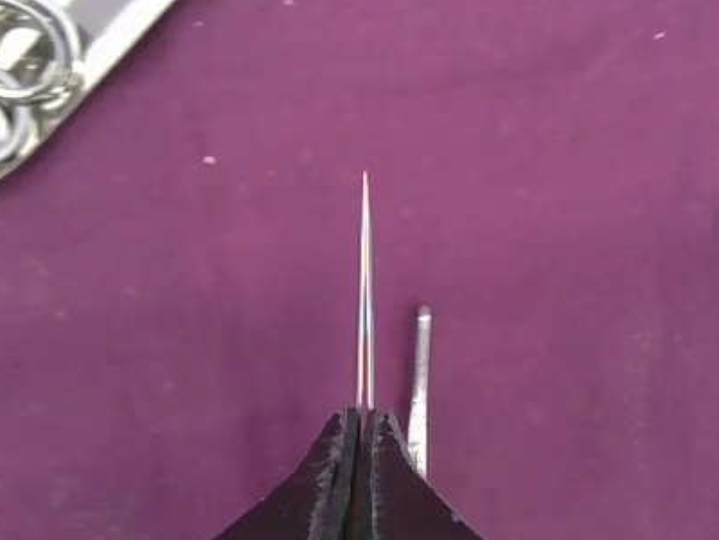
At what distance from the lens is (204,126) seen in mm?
186

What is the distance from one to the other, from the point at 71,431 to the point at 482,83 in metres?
0.142

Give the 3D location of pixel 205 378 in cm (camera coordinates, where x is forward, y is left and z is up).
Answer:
(18.5, 4.0, -2.9)

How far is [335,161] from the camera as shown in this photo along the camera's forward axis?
0.189 m

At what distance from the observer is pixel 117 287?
0.184 m

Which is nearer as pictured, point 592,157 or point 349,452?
point 349,452

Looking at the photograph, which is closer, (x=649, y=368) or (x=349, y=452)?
(x=349, y=452)

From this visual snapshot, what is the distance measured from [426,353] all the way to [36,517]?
10.9 cm

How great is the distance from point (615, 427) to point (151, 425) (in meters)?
0.128

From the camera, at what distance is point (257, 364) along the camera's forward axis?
0.186 meters

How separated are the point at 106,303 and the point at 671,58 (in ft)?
0.556

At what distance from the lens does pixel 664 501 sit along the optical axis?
195 millimetres

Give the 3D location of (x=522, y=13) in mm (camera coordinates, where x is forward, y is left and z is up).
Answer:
(194, -45, 71)

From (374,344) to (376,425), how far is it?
0.059m

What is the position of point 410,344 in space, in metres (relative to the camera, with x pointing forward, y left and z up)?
(0.190, -0.014, -0.020)

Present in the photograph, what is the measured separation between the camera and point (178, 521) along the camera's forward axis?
18.4 centimetres

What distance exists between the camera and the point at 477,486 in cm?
19.1

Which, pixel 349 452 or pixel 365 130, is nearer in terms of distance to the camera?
pixel 349 452

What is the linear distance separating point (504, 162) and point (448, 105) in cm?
2.2

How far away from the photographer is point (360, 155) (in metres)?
0.190

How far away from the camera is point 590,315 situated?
0.638ft
